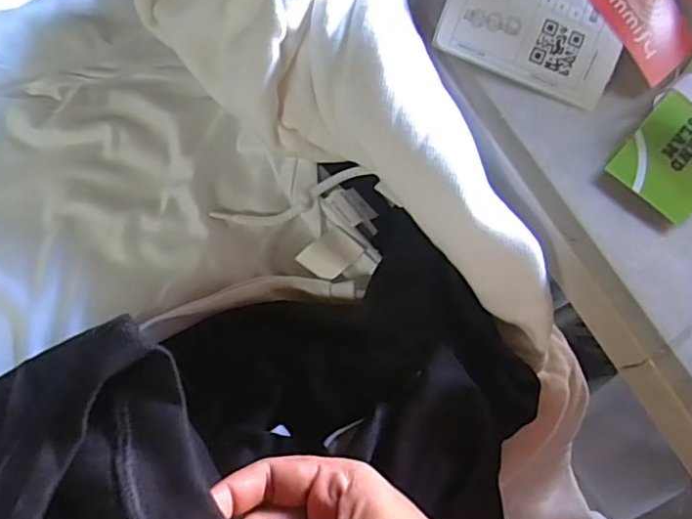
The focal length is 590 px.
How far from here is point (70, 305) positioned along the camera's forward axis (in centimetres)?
36.7

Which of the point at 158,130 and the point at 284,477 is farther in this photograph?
the point at 158,130

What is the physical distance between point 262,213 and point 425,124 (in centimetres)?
12.4

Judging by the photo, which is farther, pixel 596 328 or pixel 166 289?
pixel 166 289

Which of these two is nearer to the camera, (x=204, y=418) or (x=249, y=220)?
(x=204, y=418)

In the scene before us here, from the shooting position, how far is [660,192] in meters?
0.30

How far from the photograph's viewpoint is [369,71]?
318mm

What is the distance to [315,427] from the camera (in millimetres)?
331

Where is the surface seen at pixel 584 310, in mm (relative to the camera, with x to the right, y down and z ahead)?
(133, 28, 315)

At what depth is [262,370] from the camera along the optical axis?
13.45 inches

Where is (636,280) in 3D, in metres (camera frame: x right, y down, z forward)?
(0.152, 0.011, 0.295)

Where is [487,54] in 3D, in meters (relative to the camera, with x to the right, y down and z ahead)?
(0.081, -0.116, 0.337)

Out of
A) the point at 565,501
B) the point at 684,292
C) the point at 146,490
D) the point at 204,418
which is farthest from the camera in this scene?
the point at 565,501

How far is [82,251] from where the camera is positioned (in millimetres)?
376

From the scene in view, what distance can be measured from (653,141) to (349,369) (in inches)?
8.33

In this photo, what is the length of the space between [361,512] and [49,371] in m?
0.17

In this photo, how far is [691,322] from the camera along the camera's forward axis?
287mm

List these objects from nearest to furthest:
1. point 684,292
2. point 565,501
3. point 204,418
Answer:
point 684,292 < point 204,418 < point 565,501

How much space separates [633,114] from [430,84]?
0.12 metres

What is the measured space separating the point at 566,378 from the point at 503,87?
0.580ft

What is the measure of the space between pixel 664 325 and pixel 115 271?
31.7 centimetres

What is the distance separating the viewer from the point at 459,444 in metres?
0.31

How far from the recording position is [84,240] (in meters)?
0.38
